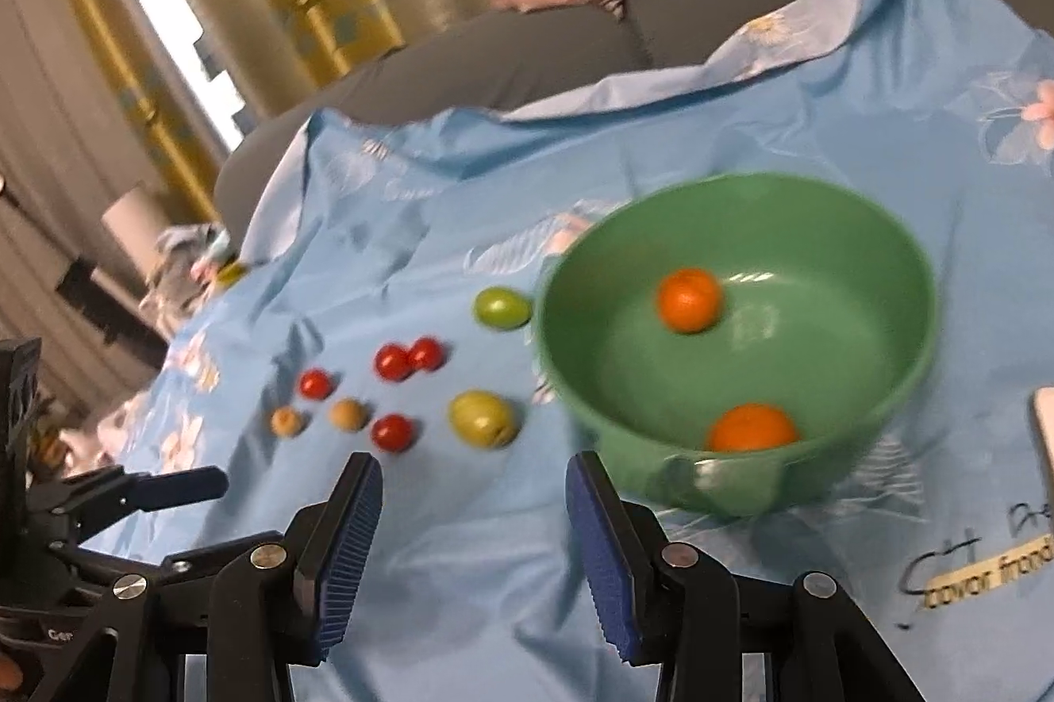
the smooth green oval fruit seen at <482, 417> depth (centimetres) = 28
the smooth green oval fruit seen at <482, 417> width (real) (centimetres) = 4
range to the green bowl (centimetres) = 24
real distance the green bowl seen at <826, 327> to the smooth green oval fruit seen at <482, 417> (centimetres) = 22
